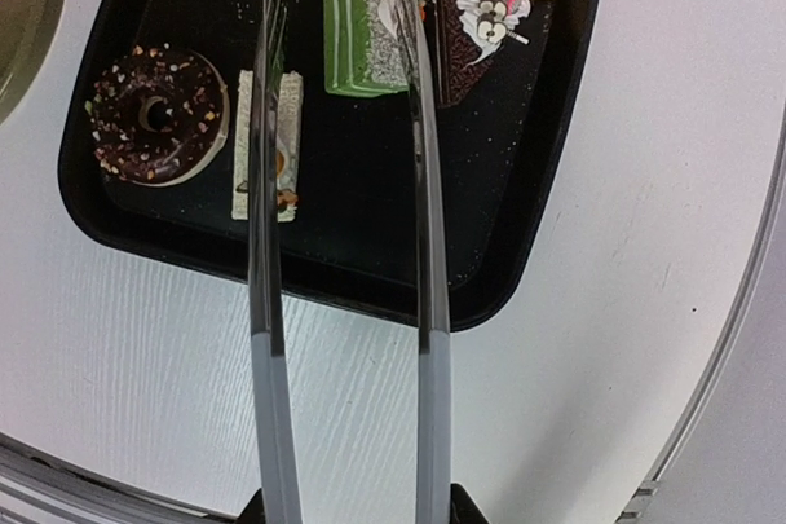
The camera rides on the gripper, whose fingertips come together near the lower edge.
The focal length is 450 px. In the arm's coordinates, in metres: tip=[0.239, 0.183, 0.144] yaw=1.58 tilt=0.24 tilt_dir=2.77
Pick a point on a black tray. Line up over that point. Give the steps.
Black tray: at (348, 247)
Spot straight below the gripper: (333, 314)
Error right in the image ≈ 0.009 m
Error up in the image ≈ 0.036 m
Image right, in the arm's axes = (cos(yaw), sin(yaw)) = (cos(1.58), sin(1.58)) = (-0.009, 1.000)
Image up, in the arm's axes = (-sin(yaw), cos(yaw)) = (-1.000, -0.009)
Move = error right × image right + error up × image up = 0.009 × (-0.009, 1.000) + 0.036 × (-1.000, -0.009) = (-0.036, 0.009) m
Goal = tip + move = (0.239, 0.183) + (-0.036, 0.009) = (0.203, 0.192) m
Length of the move = √((-0.036)² + 0.009²) = 0.037 m
Lined up before the move (within 0.02 m)? 0.037 ≥ 0.02, so no
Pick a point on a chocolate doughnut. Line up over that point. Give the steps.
Chocolate doughnut: at (158, 111)
Spot straight below the gripper: (333, 314)
Error right in the image ≈ -0.083 m
Error up in the image ≈ 0.110 m
Image right, in the arm's axes = (cos(yaw), sin(yaw)) = (cos(1.58), sin(1.58)) = (-0.009, 1.000)
Image up, in the arm's axes = (-sin(yaw), cos(yaw)) = (-1.000, -0.009)
Move = error right × image right + error up × image up = -0.083 × (-0.009, 1.000) + 0.110 × (-1.000, -0.009) = (-0.109, -0.084) m
Goal = tip + move = (0.239, 0.183) + (-0.109, -0.084) = (0.130, 0.099) m
Length of the move = √((-0.109)² + (-0.084)²) = 0.138 m
Lined up before the move (within 0.02 m)? 0.138 ≥ 0.02, so no
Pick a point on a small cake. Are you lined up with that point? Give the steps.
Small cake: at (365, 67)
Spot straight below the gripper: (333, 314)
Error right in the image ≈ 0.013 m
Error up in the image ≈ 0.116 m
Image right, in the arm's axes = (cos(yaw), sin(yaw)) = (cos(1.58), sin(1.58)) = (-0.009, 1.000)
Image up, in the arm's axes = (-sin(yaw), cos(yaw)) = (-1.000, -0.009)
Move = error right × image right + error up × image up = 0.013 × (-0.009, 1.000) + 0.116 × (-1.000, -0.009) = (-0.116, 0.012) m
Goal = tip + move = (0.239, 0.183) + (-0.116, 0.012) = (0.123, 0.195) m
Length of the move = √((-0.116)² + 0.012²) = 0.117 m
Lined up (within 0.02 m)? 0.117 ≥ 0.02, so no
